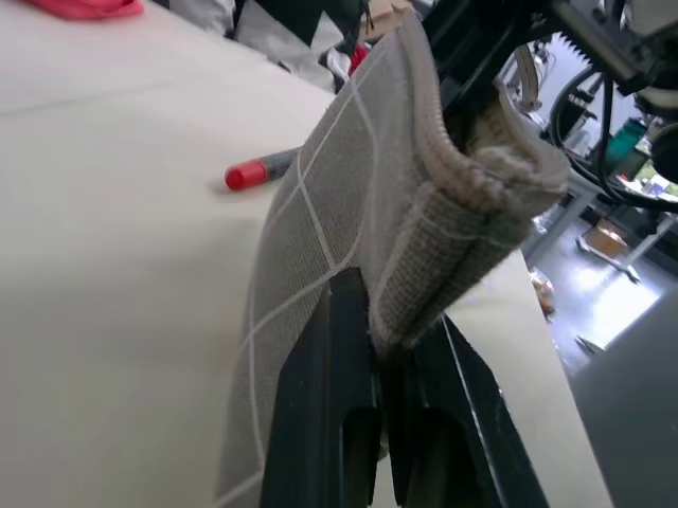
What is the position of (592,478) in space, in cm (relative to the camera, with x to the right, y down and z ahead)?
(13.7, 12.0, 22.0)

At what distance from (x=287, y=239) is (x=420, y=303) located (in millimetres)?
87

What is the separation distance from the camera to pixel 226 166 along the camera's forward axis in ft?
0.986

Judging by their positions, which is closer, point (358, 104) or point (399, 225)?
point (399, 225)

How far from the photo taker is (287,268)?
0.134 meters

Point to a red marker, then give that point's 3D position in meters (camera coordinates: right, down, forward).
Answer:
[260, 170], at (-0.053, -0.058, 0.285)

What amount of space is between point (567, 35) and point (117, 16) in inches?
19.81

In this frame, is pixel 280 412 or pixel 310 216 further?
pixel 310 216

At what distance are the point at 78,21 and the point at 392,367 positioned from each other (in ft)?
1.665

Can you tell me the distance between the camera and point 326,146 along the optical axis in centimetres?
14.3

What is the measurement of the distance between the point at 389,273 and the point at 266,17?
996 mm

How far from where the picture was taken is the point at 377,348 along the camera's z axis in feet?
0.215

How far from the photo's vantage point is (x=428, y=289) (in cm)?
6.1

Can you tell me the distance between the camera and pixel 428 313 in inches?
2.47

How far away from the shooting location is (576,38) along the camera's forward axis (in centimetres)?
13.7

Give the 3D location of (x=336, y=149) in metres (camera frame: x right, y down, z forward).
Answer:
(0.000, -0.035, 0.136)

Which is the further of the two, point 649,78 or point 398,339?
point 649,78

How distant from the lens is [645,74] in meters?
0.135
